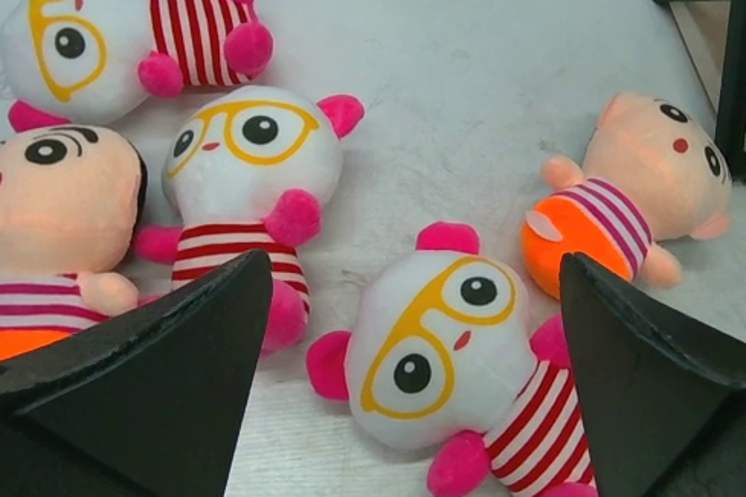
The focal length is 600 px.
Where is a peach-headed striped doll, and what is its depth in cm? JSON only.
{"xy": [652, 183], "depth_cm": 40.0}
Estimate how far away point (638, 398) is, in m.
0.09
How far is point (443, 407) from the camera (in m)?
0.32
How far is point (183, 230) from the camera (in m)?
0.37
